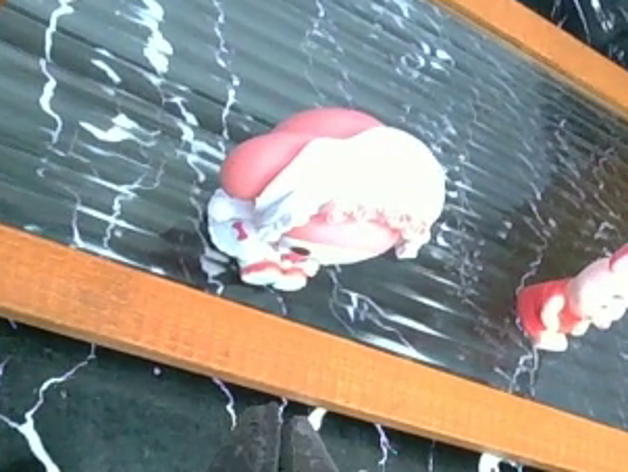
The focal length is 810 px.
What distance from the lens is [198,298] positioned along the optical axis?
21.3 cm

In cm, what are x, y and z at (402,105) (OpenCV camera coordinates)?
(3.3, -4.9, 31.5)

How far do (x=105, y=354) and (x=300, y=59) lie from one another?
0.433ft

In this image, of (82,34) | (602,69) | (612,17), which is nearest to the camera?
(82,34)

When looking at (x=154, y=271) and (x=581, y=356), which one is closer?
(x=154, y=271)

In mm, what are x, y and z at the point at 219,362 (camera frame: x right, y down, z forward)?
(-25, 33, 211)

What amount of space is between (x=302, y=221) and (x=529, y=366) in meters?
0.156

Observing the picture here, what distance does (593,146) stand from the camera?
0.376 metres

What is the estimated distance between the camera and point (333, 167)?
187mm

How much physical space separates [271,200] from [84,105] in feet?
0.270

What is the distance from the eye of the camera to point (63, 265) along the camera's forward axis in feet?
0.644

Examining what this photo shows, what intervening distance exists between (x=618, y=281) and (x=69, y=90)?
0.176 metres

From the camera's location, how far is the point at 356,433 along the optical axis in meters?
0.253

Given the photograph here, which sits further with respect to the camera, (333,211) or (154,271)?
(154,271)

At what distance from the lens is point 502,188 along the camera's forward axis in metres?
0.333

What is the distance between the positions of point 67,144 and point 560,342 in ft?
0.568

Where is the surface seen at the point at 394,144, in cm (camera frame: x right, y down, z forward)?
(1.9, -2.1, 19.4)

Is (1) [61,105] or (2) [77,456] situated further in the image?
(1) [61,105]

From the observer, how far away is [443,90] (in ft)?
1.085

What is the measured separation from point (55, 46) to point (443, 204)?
0.150 metres

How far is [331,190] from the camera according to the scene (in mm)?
186

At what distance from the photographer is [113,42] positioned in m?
0.254

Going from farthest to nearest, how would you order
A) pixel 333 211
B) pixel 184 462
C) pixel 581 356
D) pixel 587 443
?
pixel 581 356, pixel 587 443, pixel 184 462, pixel 333 211
